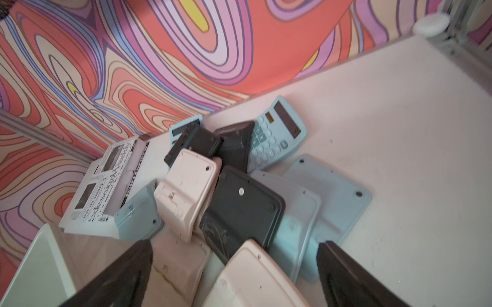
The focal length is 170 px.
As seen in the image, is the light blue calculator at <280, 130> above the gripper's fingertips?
Yes.
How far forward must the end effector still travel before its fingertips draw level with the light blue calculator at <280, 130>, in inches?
About 10.2 in along the axis.
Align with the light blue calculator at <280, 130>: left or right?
Going by the photo, right.
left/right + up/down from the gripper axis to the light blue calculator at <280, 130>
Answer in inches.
Shift 3.2 in to the right and 1.0 in down.
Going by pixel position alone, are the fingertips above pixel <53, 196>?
No.
